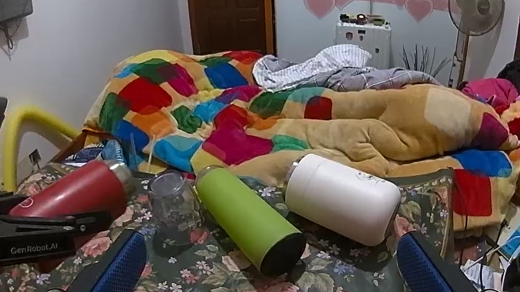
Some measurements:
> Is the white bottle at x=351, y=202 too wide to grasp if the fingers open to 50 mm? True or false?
True.
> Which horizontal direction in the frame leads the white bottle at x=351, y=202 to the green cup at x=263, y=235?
Left.
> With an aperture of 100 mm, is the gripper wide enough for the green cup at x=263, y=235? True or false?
True.
